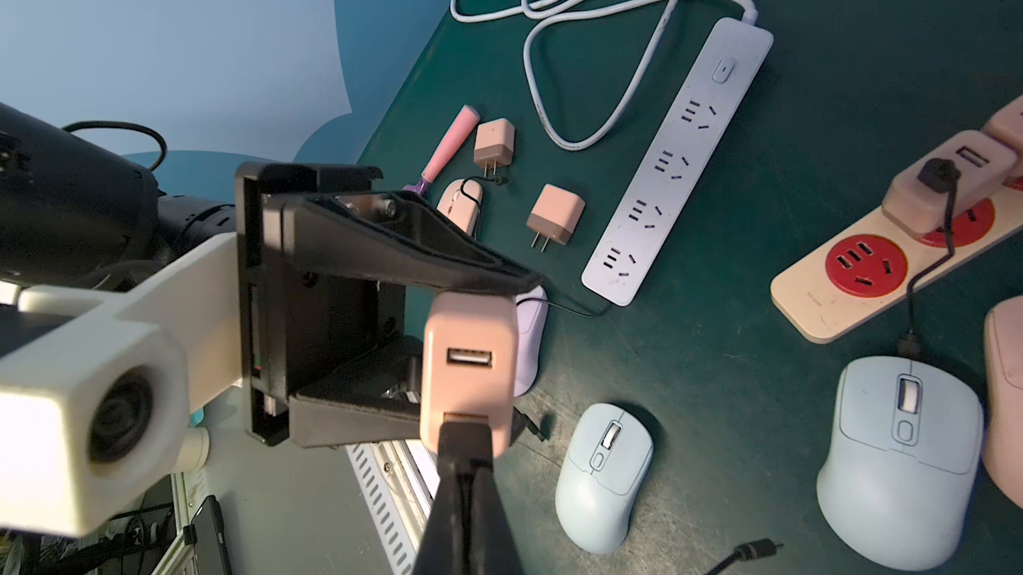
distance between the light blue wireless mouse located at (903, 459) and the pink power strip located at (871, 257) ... 0.110m.
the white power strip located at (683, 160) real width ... 0.045m.
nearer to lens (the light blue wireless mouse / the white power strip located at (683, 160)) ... The light blue wireless mouse.
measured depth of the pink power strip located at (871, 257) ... 0.263m.
